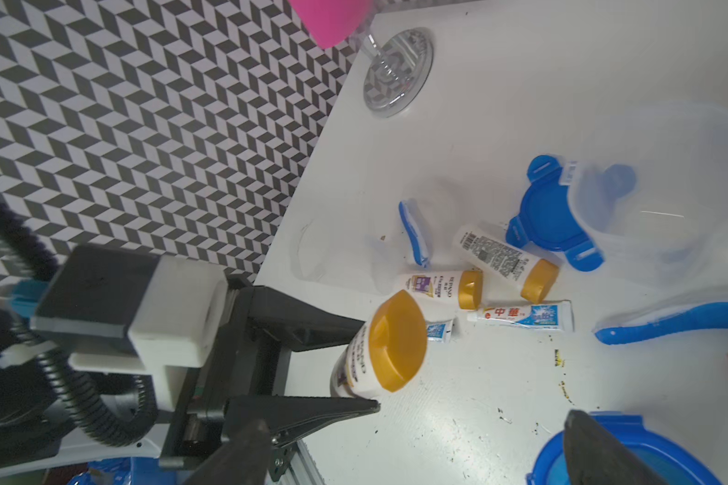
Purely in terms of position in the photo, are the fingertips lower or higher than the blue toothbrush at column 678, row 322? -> lower
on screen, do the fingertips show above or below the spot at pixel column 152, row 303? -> below
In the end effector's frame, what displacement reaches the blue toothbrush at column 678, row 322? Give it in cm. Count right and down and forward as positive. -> 21.8, 6.3, 13.5
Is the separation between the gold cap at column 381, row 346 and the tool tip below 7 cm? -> yes
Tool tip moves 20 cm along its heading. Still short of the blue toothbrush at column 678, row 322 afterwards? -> no
